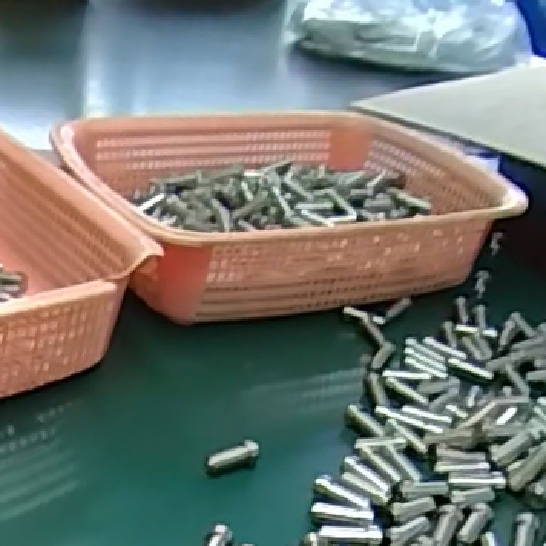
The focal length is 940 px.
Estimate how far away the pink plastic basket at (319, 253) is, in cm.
66.3
